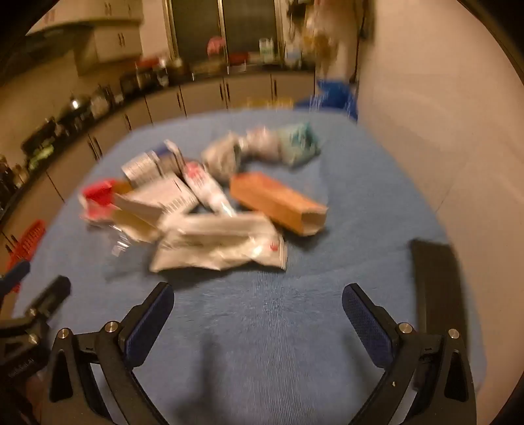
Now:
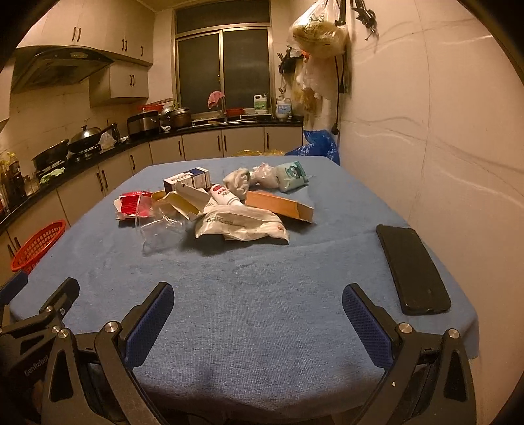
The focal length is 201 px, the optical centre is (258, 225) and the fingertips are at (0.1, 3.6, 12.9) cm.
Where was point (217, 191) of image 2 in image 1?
[194, 180]
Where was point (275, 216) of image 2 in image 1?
[267, 225]
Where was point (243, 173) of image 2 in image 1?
[228, 150]
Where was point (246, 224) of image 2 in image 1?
[224, 241]
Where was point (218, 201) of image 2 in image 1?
[195, 194]
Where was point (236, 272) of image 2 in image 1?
[207, 325]
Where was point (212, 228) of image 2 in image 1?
[170, 260]
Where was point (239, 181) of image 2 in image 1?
[224, 162]
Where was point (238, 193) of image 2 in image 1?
[223, 178]
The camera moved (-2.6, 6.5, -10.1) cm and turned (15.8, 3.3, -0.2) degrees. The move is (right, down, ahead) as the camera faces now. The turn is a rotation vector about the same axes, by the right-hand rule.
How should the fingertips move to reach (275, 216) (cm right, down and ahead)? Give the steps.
In image 1: (267, 225)
Lens distortion: small
With the camera's turn undone = (267, 225) rotated by (-15.8, -3.3, 0.2) degrees = (255, 282)
Shift in y = 282 − 216 = 66 px
Pixels from centre = 282 − 225 = 57 px
Depth = (focal length × move down − pixels from centre × move ahead) ÷ shift = (201 × 6.5 − 57 × (-10.1)) ÷ 66 = (1306.5 − (-575.7)) ÷ 66 = 1882.2 ÷ 66 = 28.5 cm
Right of the camera = (x − centre x) × depth ÷ focal length = (275 − 258) × 28.5 ÷ 201 = 2.4 cm
Down from the camera = (y − centre y) × depth ÷ focal length = (216 − 225) × 28.5 ÷ 201 = -1.3 cm
Offset = (right, down, depth) − fingertips = (2.4, -1.3, 28.5) − (0.1, 3.6, 12.9) = (2.3, -4.9, 15.6) cm
If I closed now, would that point be between the fingertips? no
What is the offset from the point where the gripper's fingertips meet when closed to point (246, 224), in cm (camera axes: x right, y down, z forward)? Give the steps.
In image 1: (224, 241)
Lens distortion: small
With the camera's turn undone = (224, 241) rotated by (-15.8, -3.3, 0.2) degrees = (209, 300)
Shift in y = 300 − 224 = 76 px
Pixels from centre = 300 − 225 = 75 px
Depth = (focal length × move down − pixels from centre × move ahead) ÷ shift = (201 × 6.5 − 75 × (-10.1)) ÷ 76 = (1306.5 − (-757.5)) ÷ 76 = 2064 ÷ 76 = 27.2 cm
Right of the camera = (x − centre x) × depth ÷ focal length = (246 − 258) × 27.2 ÷ 201 = -1.6 cm
Down from the camera = (y − centre y) × depth ÷ focal length = (224 − 225) × 27.2 ÷ 201 = -0.1 cm
Offset = (right, down, depth) − fingertips = (-1.6, -0.1, 27.2) − (0.1, 3.6, 12.9) = (-1.7, -3.7, 14.3) cm
If I closed now, would that point be between the fingertips? no
